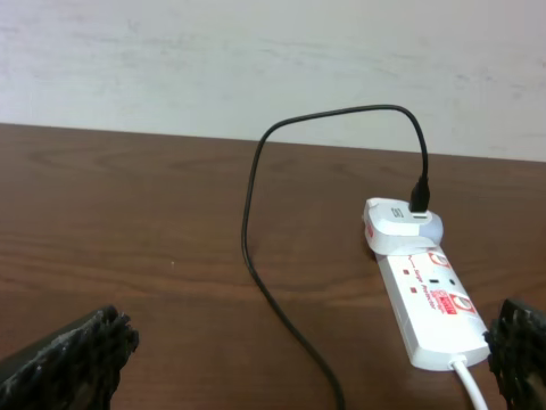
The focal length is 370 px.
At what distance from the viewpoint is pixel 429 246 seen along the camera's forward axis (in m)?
0.33

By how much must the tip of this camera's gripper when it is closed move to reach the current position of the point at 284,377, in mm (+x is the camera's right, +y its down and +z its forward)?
(1, 87, 166)

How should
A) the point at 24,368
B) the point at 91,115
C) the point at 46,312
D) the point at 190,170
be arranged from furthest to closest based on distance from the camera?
1. the point at 91,115
2. the point at 190,170
3. the point at 46,312
4. the point at 24,368

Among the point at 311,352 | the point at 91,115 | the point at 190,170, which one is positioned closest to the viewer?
the point at 311,352

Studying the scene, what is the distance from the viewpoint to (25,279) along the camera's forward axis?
13.34 inches

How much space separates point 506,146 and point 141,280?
24.20 inches

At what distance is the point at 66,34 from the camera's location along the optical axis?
0.55m

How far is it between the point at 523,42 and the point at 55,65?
70.7 cm

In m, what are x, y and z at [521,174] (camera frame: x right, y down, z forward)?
(0.393, -0.048, 0.551)

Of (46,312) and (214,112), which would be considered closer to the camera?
(46,312)

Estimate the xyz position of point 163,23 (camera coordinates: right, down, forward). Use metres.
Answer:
(-0.156, -0.260, 0.538)

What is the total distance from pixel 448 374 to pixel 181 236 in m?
0.28

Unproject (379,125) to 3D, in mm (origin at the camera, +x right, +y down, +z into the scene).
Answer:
(178, -132, 605)

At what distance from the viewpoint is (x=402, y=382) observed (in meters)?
0.26

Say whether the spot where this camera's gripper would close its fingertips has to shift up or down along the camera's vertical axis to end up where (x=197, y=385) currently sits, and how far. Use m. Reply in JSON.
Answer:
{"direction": "down", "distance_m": 0.089}

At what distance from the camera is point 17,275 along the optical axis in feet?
1.12

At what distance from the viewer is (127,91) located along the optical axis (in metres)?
0.59

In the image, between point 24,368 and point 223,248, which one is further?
point 223,248

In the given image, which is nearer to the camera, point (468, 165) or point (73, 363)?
point (73, 363)

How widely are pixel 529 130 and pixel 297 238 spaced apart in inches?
19.10

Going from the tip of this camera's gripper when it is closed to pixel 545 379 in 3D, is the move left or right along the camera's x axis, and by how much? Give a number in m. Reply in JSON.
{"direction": "right", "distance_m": 0.045}

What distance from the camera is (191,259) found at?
0.36m

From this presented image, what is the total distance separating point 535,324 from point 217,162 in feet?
1.63

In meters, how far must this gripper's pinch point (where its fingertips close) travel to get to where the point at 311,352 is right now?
0.20

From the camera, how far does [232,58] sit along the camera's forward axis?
0.56 metres

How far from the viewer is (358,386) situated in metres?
0.26

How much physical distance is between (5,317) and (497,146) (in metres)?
0.70
